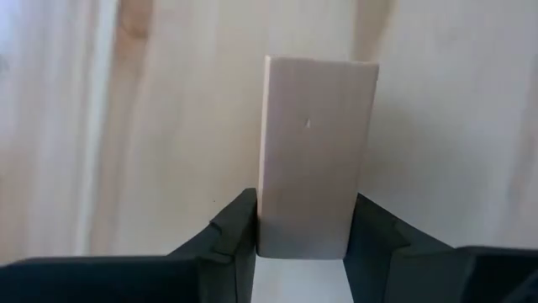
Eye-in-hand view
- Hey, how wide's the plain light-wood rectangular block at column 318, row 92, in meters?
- 0.029 meters
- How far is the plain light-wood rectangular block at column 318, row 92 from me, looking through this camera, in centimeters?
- 7.2 centimeters
